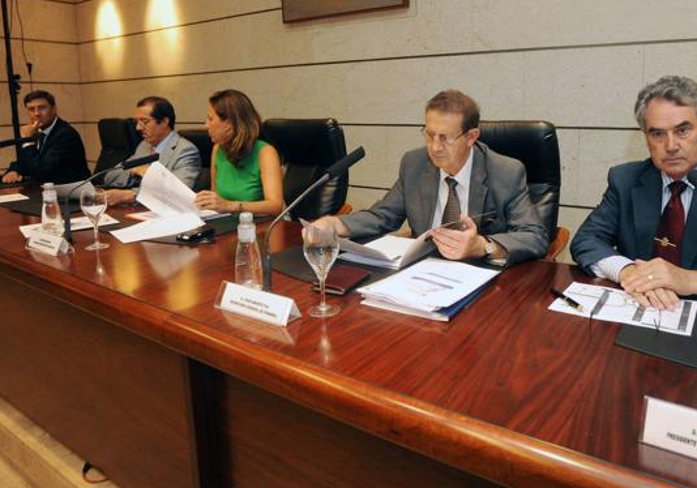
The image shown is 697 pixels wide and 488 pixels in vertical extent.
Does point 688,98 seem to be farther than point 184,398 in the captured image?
Yes

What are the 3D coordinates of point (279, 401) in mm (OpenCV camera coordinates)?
(-133, 306, 1117)

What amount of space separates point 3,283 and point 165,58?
3429mm

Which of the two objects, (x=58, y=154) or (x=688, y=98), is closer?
(x=688, y=98)

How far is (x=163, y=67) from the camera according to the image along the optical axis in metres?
4.88

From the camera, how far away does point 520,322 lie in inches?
43.4

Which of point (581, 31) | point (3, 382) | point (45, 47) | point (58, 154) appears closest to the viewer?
point (3, 382)

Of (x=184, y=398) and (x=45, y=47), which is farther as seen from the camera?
(x=45, y=47)

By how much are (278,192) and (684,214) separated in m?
1.72

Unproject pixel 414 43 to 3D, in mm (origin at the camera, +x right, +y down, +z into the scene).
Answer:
(388, -1179, 3279)

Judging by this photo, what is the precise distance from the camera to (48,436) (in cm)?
188

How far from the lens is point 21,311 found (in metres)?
1.85

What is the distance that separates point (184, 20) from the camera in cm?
458

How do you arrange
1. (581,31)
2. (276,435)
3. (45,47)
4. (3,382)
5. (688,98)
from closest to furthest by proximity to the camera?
(276,435)
(688,98)
(3,382)
(581,31)
(45,47)

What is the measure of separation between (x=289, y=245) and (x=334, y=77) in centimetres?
225

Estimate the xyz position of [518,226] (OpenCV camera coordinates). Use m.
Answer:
(0.53, -0.06, 1.76)

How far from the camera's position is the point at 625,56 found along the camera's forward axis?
2.62m

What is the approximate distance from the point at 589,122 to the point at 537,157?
927 millimetres

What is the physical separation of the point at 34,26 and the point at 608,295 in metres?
5.98

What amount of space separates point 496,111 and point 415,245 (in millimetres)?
1908

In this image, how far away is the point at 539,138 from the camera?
205 cm

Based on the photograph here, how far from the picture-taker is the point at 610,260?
4.46 ft

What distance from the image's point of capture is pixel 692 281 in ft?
3.96
